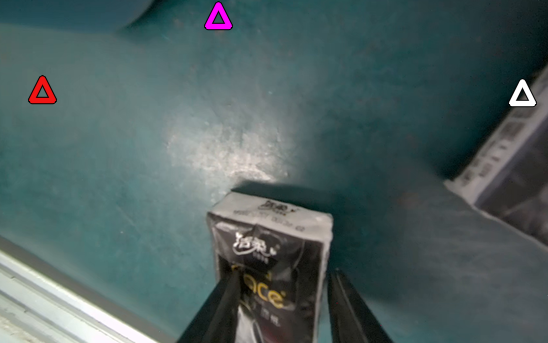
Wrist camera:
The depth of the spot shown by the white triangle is 3 inches.
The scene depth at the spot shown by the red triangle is 4 inches.
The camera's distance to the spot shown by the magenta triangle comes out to 3 inches.
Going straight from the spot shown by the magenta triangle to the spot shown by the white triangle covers 4 inches.
